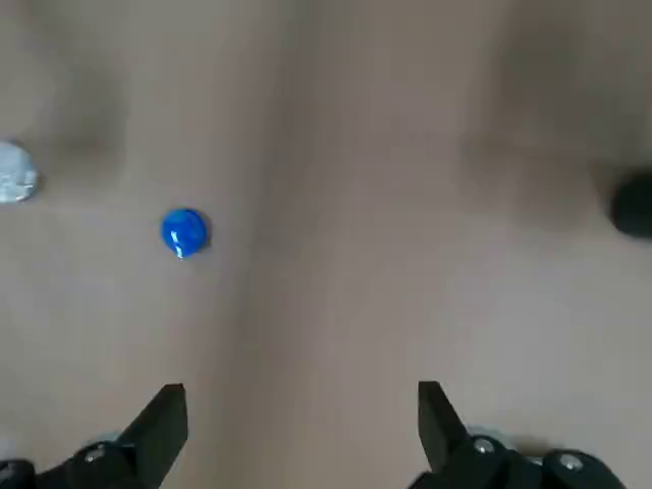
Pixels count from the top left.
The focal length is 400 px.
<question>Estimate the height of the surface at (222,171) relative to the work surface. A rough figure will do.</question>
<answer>0 mm.</answer>
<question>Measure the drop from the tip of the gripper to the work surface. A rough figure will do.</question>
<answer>401 mm.</answer>
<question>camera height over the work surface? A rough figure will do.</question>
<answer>548 mm.</answer>
